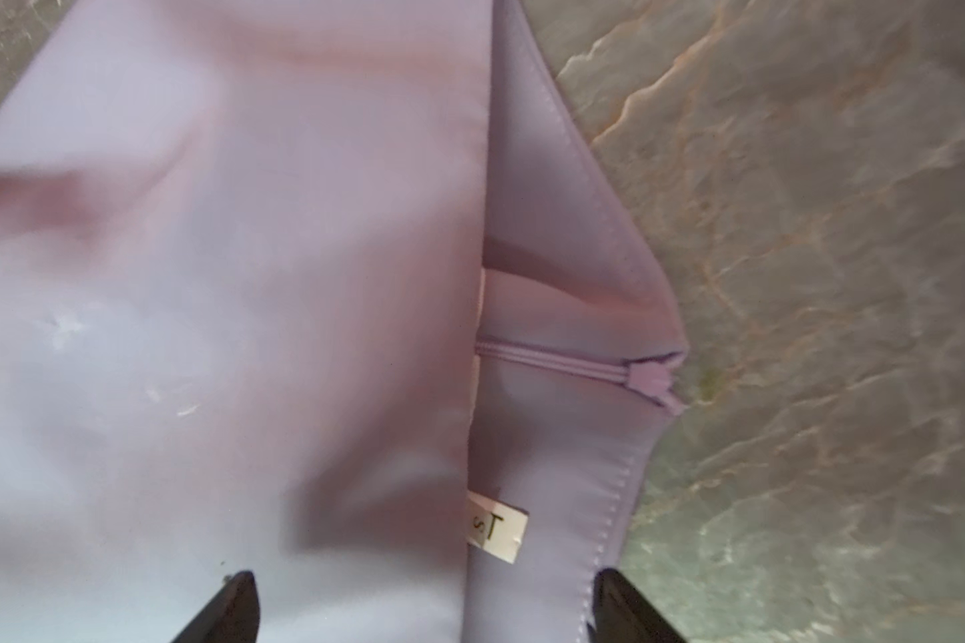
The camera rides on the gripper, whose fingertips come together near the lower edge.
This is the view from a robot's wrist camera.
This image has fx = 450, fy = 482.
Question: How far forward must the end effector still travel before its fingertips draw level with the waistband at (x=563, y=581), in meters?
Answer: 0.030 m.

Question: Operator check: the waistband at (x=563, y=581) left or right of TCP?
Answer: Right, no doubt.

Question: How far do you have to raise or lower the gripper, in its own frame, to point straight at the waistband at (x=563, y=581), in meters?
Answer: Move 0.032 m down.

